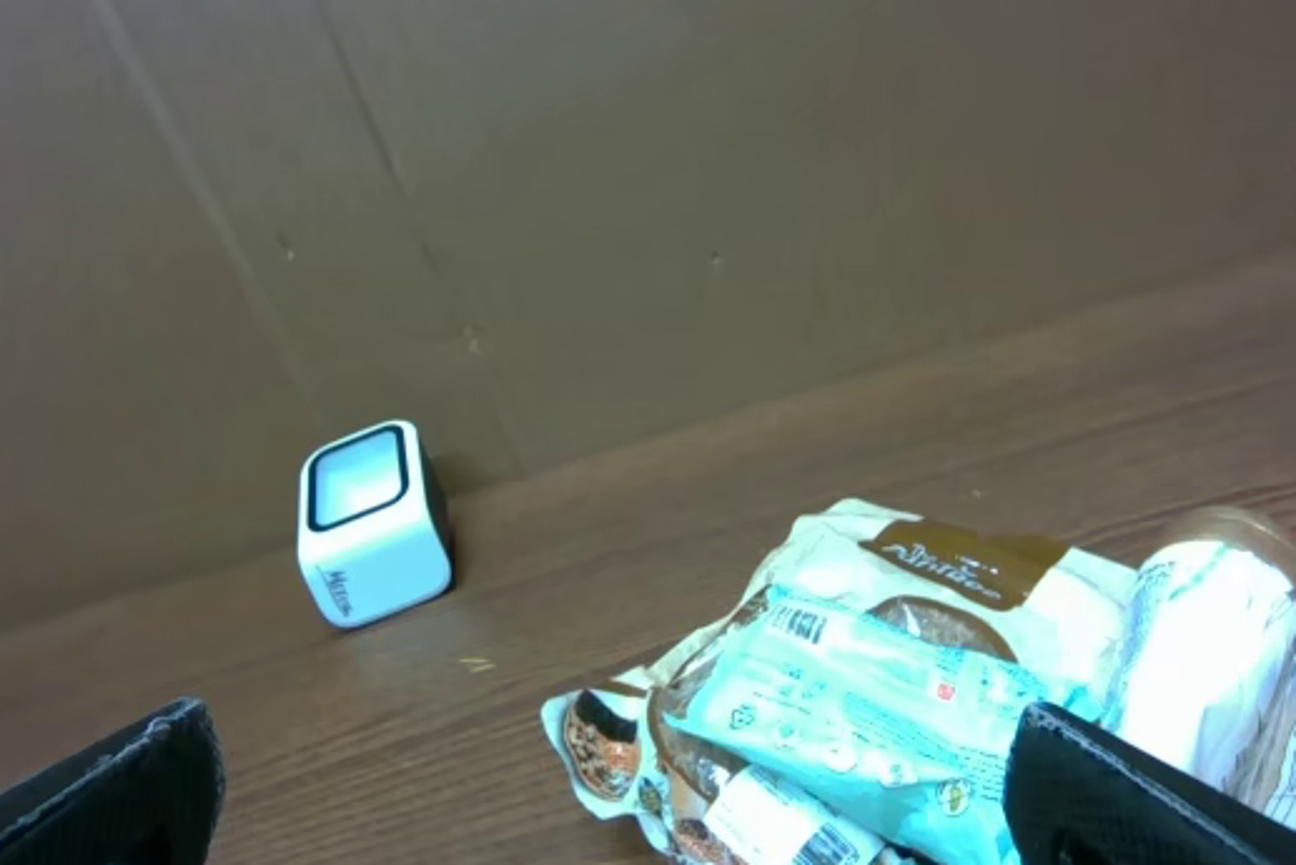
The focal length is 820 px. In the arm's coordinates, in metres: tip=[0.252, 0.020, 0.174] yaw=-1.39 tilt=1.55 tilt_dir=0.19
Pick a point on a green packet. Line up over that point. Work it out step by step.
Green packet: at (876, 713)
Spot straight below the gripper: below the picture
Error right in the picture ≈ 0.041 m
Error up in the picture ≈ 0.138 m
Picture right, in the arm's axes = (cos(yaw), sin(yaw)) = (cos(-1.39), sin(-1.39)) = (0.180, -0.984)
Picture up, in the arm's axes = (-sin(yaw), cos(yaw)) = (0.984, 0.180)
Move = error right × picture right + error up × picture up = 0.041 × (0.180, -0.984) + 0.138 × (0.984, 0.180) = (0.143, -0.016) m
Goal = tip + move = (0.252, 0.020) + (0.143, -0.016) = (0.395, 0.004) m
Length of the move = √(0.143² + (-0.016)²) = 0.144 m
Lined up before moving (within 0.02 m)? 0.144 ≥ 0.02, so no
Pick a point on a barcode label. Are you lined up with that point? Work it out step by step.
Barcode label: at (825, 856)
Spot straight below the gripper: below the picture
Error right in the picture ≈ 0.011 m
Error up in the picture ≈ 0.106 m
Picture right, in the arm's axes = (cos(yaw), sin(yaw)) = (cos(-1.39), sin(-1.39)) = (0.180, -0.984)
Picture up, in the arm's axes = (-sin(yaw), cos(yaw)) = (0.984, 0.180)
Move = error right × picture right + error up × picture up = 0.011 × (0.180, -0.984) + 0.106 × (0.984, 0.180) = (0.106, 0.008) m
Goal = tip + move = (0.252, 0.020) + (0.106, 0.008) = (0.358, 0.028) m
Length of the move = √(0.106² + 0.008²) = 0.106 m
Lined up (within 0.02 m)? 0.106 ≥ 0.02, so no
